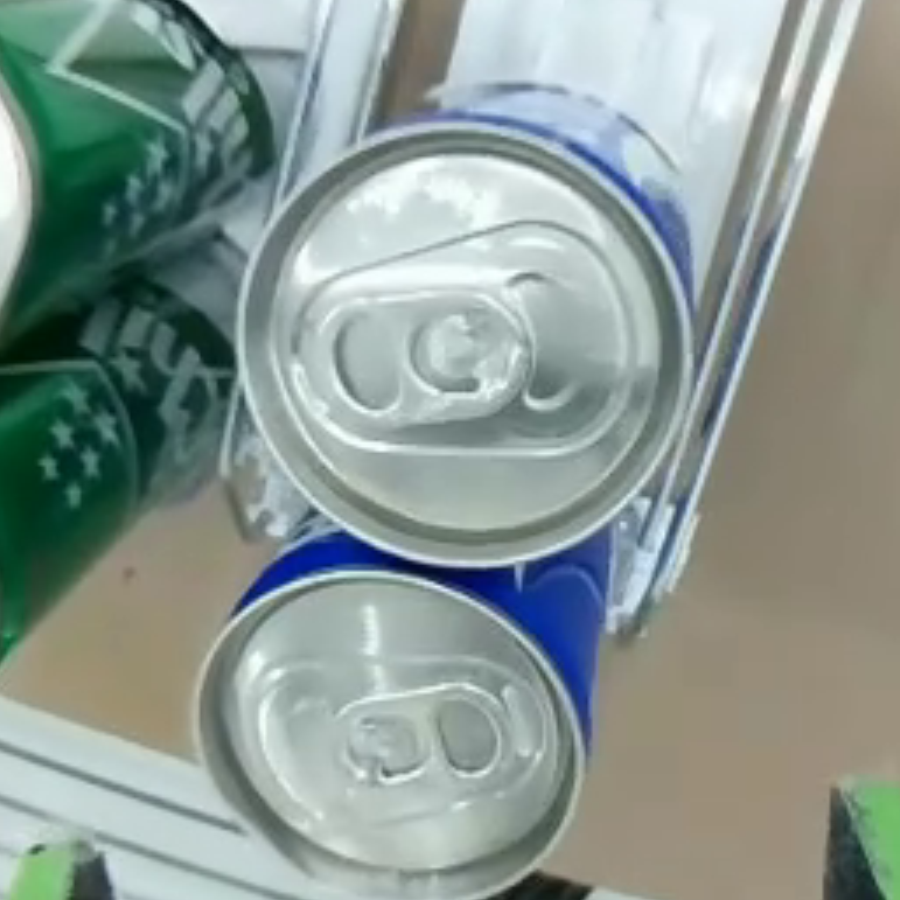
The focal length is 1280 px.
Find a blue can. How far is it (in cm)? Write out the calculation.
Pixel: (397, 709)
Opposite edges: (194, 709), (589, 719)
Span in pixels = sqrt((589 - 194)**2 + (719 - 709)**2) = 395 px
True span ~ 5.2 cm
Depth = focal length * true span / span in pixels = 1280 * 5.2 / 395 = 16.9 cm
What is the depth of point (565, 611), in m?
0.17
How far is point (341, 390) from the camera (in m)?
0.14
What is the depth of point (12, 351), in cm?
17.8
